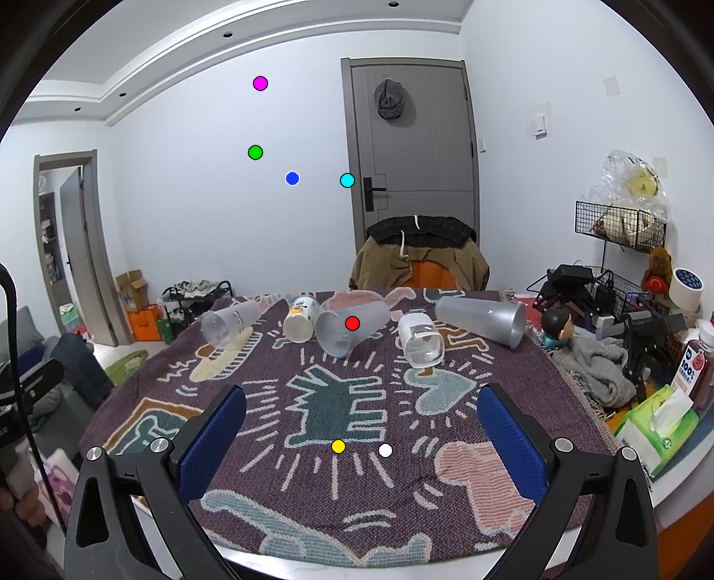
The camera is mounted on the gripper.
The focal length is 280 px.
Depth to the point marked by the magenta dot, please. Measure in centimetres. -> 140.4
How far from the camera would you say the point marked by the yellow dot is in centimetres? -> 30.0
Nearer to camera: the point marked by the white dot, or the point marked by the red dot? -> point marked by the white dot
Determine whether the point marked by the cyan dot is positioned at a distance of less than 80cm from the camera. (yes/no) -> No
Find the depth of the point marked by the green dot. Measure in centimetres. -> 162.4
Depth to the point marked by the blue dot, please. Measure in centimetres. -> 170.3
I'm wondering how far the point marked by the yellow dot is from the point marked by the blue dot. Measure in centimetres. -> 180.7
